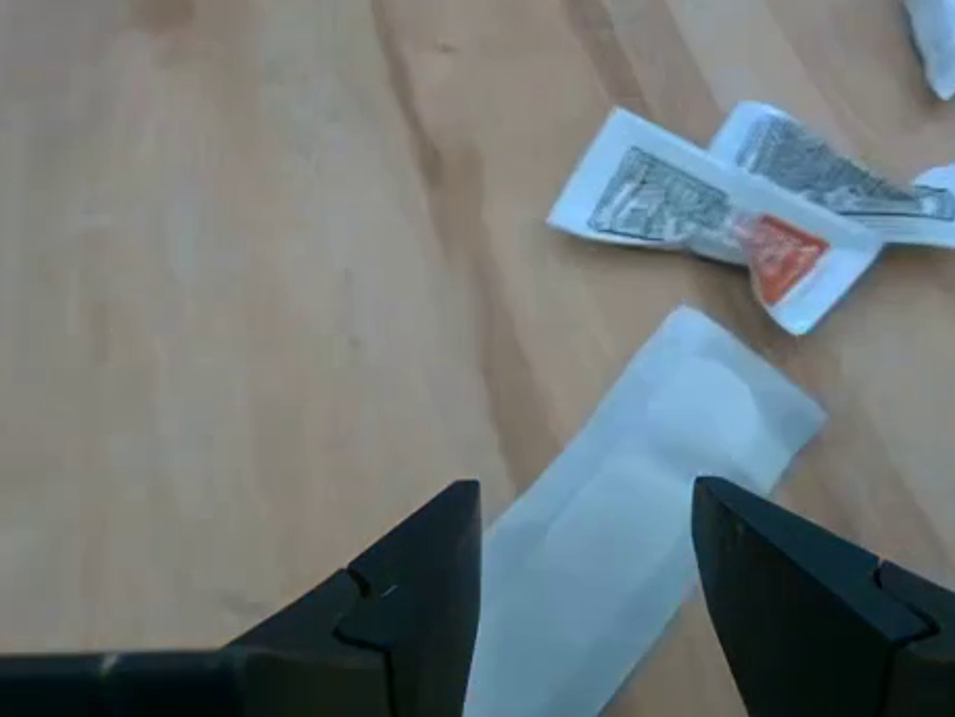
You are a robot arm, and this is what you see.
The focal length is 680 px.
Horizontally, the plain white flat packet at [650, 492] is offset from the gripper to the right.
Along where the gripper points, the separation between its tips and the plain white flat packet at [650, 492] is 1.4 cm.
